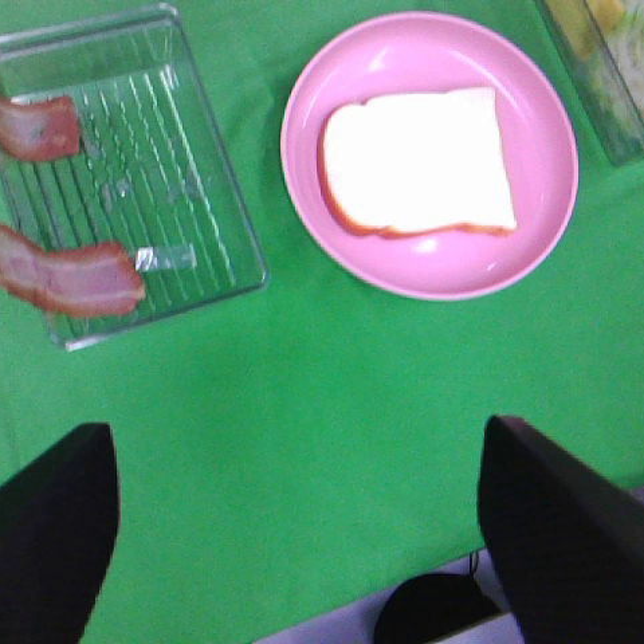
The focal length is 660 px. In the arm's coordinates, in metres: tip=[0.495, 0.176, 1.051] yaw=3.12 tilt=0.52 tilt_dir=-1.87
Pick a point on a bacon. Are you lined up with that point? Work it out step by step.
Bacon: at (38, 130)
Spot straight below the gripper: (209, 406)
Offset right in the image ≈ -0.117 m
Offset up in the image ≈ 0.178 m
Image right, in the arm's axes = (cos(yaw), sin(yaw)) = (cos(3.12), sin(3.12)) = (-1.000, 0.022)
Image up, in the arm's axes = (-sin(yaw), cos(yaw)) = (-0.022, -1.000)
Move = offset right · image right + offset up · image up = -0.117 · (-1.000, 0.022) + 0.178 · (-0.022, -1.000) = (0.113, -0.181) m
Goal = tip + move = (0.495, 0.176) + (0.113, -0.181) = (0.608, -0.005) m
Length of the move = √(0.113² + (-0.181)²) = 0.213 m
Lined up (within 0.02 m)? 0.213 ≥ 0.02, so no
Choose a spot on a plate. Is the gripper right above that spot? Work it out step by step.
Plate: at (411, 50)
Spot straight below the gripper: (209, 406)
Offset right in the image ≈ 0.137 m
Offset up in the image ≈ 0.256 m
Image right, in the arm's axes = (cos(yaw), sin(yaw)) = (cos(3.12), sin(3.12)) = (-1.000, 0.022)
Image up, in the arm's axes = (-sin(yaw), cos(yaw)) = (-0.022, -1.000)
Move = offset right · image right + offset up · image up = 0.137 · (-1.000, 0.022) + 0.256 · (-0.022, -1.000) = (-0.143, -0.253) m
Goal = tip + move = (0.495, 0.176) + (-0.143, -0.253) = (0.352, -0.077) m
Length of the move = √((-0.143)² + (-0.253)²) = 0.291 m
Lined up (within 0.02 m)? 0.291 ≥ 0.02, so no
